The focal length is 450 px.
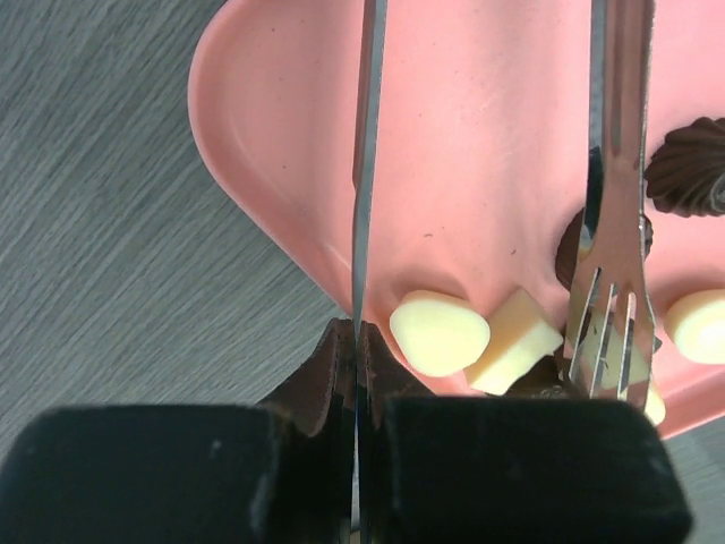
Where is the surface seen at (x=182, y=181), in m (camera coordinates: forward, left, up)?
(0.146, 0.059, 0.030)

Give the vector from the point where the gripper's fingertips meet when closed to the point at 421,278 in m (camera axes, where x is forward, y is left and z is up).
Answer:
(0.008, -0.024, 0.017)

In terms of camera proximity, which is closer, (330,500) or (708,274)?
(330,500)

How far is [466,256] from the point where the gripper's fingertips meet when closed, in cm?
4.6

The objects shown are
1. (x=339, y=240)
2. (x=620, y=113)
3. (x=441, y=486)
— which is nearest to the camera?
(x=441, y=486)

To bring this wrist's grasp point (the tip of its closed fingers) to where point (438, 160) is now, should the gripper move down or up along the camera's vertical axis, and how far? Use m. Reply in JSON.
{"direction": "up", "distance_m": 0.053}

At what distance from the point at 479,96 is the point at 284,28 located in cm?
5.7

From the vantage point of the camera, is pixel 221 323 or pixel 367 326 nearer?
pixel 367 326

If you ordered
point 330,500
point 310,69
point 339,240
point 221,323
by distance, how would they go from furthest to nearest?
point 221,323
point 339,240
point 310,69
point 330,500

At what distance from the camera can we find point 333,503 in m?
0.063

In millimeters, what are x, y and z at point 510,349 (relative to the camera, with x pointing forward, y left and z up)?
(153, -51, -26)

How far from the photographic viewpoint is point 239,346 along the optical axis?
7.08 inches

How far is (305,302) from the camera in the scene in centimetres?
16.8

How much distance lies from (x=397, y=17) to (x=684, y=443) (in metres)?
0.223

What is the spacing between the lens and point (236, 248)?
158 mm

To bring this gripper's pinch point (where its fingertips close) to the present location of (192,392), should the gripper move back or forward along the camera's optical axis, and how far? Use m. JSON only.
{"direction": "forward", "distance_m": 0.044}

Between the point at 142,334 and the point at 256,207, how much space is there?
8.2 cm

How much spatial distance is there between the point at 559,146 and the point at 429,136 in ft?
0.131

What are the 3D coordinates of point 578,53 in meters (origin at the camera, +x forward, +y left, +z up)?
(0.122, -0.060, 0.061)

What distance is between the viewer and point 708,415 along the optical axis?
0.176 m

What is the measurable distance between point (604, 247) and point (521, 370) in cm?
5.6

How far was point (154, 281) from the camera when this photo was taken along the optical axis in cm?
16.5

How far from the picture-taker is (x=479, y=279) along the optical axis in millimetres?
158

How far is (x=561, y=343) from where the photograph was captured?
15.7 centimetres

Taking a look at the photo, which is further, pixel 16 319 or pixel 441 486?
pixel 16 319

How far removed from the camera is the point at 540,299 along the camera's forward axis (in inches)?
6.31

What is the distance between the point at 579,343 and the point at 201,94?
0.455 feet
